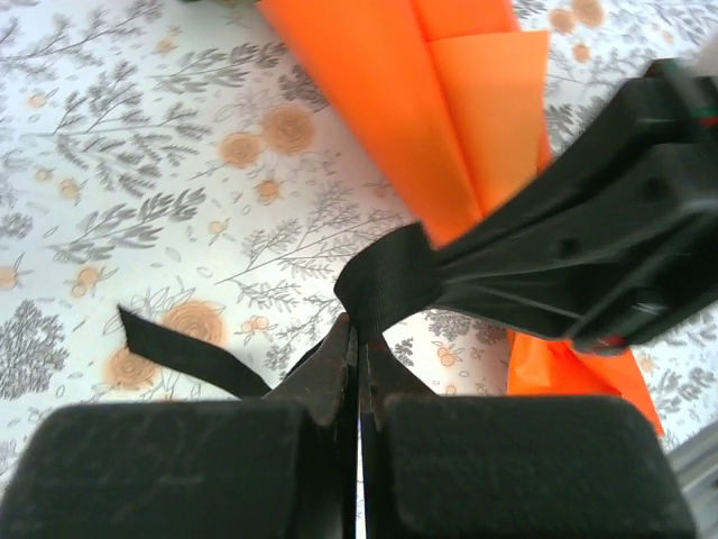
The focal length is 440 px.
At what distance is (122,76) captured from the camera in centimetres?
32.3

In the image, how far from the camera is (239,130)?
33.9 centimetres

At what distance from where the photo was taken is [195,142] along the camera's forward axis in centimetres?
32.9

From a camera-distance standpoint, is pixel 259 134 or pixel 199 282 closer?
pixel 199 282

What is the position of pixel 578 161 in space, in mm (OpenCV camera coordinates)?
(78, -38, 153)

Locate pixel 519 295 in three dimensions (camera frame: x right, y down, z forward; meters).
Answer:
(0.068, 0.010, 0.179)

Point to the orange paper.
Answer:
[415,124]

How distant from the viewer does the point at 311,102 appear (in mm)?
359

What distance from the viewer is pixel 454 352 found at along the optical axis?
0.355 m

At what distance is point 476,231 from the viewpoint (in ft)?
0.593

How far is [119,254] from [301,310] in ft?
0.434

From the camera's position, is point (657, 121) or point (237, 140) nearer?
point (657, 121)

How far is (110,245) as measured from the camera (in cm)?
30.2

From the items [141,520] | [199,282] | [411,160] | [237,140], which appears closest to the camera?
[141,520]

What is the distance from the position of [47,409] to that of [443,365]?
10.87 inches

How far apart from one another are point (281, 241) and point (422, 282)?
0.701ft

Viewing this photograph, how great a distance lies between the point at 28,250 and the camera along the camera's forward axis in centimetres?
28.8

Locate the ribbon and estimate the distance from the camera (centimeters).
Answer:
(389, 284), 12.8 centimeters

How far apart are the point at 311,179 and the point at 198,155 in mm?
86
